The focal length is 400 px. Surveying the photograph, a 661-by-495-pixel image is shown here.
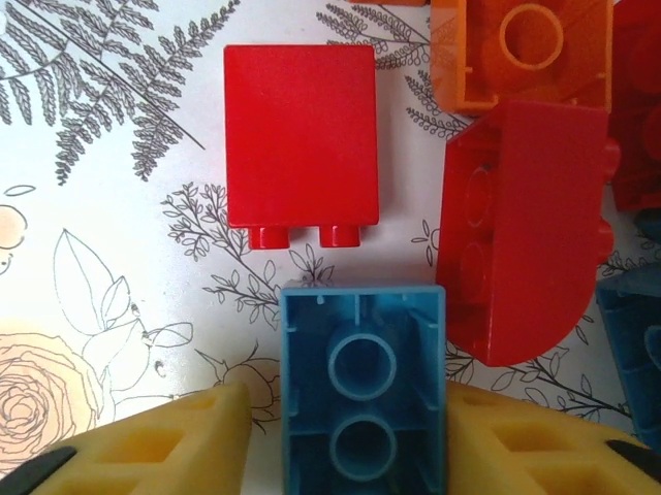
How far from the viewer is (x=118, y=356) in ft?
0.316

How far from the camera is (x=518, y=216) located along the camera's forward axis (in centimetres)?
7.0

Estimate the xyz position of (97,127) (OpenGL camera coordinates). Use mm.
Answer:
(-57, 29, -96)

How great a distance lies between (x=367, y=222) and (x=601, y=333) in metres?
0.071

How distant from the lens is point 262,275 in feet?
0.323

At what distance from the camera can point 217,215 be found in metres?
0.098

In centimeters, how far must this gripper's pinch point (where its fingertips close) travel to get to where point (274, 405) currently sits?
1.7

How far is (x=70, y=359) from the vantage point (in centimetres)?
9.6

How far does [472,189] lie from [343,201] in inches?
1.08

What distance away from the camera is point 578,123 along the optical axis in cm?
7.0

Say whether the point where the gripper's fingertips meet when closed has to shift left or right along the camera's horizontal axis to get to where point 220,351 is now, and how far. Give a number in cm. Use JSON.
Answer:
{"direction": "left", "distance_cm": 2.9}

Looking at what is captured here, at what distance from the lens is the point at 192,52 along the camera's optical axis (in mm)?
97

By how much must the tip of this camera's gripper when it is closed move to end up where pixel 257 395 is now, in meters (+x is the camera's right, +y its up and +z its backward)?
(-0.020, -0.001, -0.005)

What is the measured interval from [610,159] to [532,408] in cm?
4.8

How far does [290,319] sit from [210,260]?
0.030 metres

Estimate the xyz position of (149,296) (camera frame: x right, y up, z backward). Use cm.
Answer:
(-4.4, -1.2, -9.7)

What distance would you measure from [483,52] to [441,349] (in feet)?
0.193

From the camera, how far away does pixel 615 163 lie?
0.073m

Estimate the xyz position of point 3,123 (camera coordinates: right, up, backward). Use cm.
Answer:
(-7.8, 2.9, -9.5)

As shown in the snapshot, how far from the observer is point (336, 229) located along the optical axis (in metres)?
0.087

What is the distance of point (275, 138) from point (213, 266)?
3.5cm
